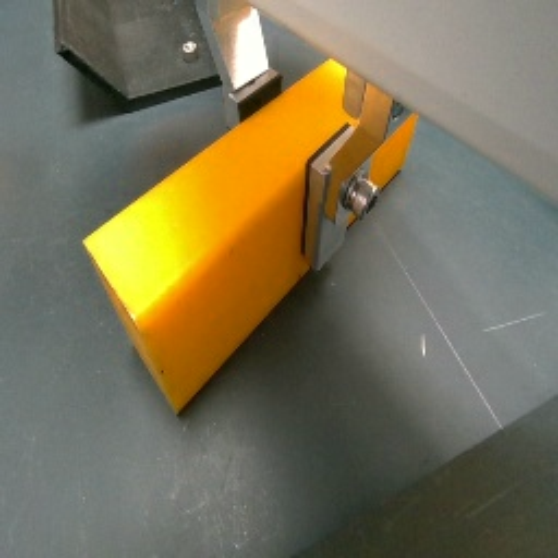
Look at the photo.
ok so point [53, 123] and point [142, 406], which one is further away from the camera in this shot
Point [53, 123]
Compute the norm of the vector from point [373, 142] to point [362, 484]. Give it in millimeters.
89 mm
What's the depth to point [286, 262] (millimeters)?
150 mm
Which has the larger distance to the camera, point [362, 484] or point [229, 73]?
Point [229, 73]
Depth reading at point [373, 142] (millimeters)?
120 mm
